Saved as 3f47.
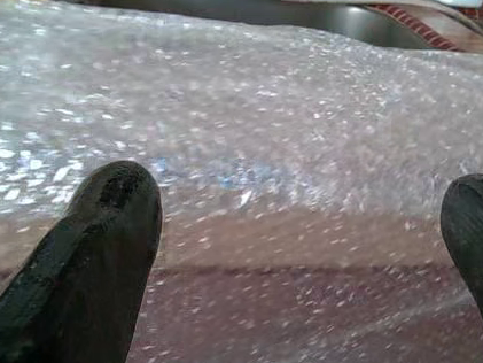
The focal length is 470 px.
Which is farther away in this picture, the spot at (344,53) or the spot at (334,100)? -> the spot at (344,53)
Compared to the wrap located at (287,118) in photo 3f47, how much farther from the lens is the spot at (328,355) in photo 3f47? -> approx. 9.6 centimeters
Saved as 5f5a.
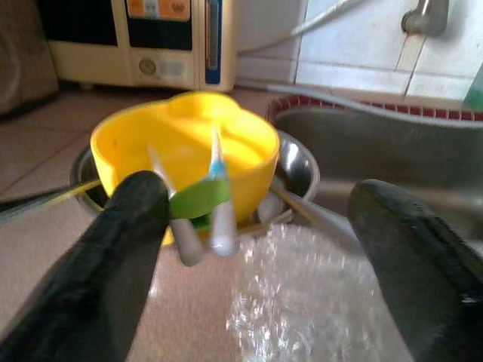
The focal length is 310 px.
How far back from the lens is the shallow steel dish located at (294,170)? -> approx. 23.3 centimeters
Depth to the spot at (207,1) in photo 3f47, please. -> approx. 66.0 centimeters
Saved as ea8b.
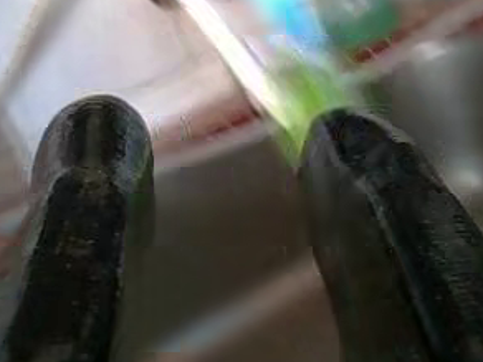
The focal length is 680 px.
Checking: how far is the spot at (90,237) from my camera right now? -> approx. 6.6 centimeters
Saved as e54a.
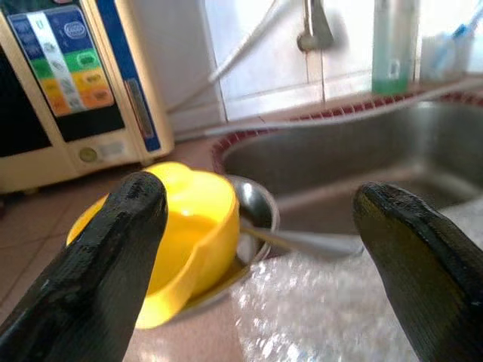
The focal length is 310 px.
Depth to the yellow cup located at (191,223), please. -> approx. 24.6 centimeters
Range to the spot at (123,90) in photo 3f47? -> approx. 26.4 centimeters
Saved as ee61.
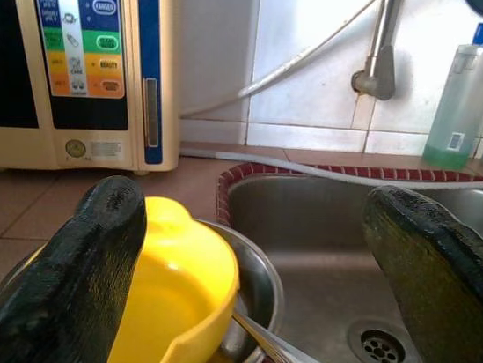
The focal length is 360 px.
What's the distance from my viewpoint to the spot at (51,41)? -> approx. 31.6 centimeters
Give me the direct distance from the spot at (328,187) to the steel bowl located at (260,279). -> approx. 28.0 centimeters
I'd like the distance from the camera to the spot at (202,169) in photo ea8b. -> approx. 50.9 centimeters
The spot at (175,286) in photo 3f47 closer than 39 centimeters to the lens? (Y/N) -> Y
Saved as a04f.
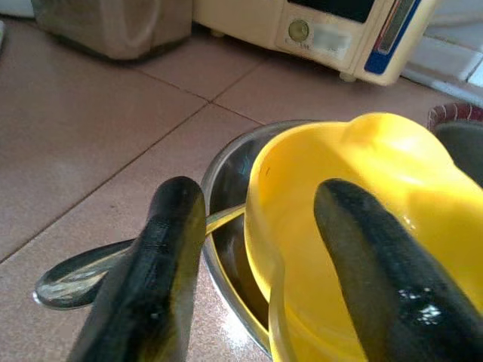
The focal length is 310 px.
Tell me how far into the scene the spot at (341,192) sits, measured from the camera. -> approx. 9.4 centimeters
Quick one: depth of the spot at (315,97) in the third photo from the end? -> approx. 58.5 centimeters
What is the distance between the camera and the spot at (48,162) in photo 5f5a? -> approx. 25.5 centimeters
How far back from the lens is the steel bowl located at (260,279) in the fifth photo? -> approx. 23.8 centimeters
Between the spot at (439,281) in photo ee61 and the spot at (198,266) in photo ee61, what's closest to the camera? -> the spot at (439,281) in photo ee61
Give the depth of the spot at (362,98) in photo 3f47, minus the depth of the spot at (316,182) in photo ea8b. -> 19.0 centimeters
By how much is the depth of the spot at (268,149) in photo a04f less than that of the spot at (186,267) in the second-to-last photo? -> 9.4 centimeters
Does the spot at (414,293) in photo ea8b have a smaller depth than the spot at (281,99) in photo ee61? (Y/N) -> Y
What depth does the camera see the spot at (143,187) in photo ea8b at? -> approx. 8.6 centimeters
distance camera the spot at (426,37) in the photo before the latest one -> approx. 51.8 centimeters
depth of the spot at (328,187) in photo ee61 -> approx. 49.0 centimeters
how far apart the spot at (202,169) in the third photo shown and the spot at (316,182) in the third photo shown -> approx. 41.6 centimeters
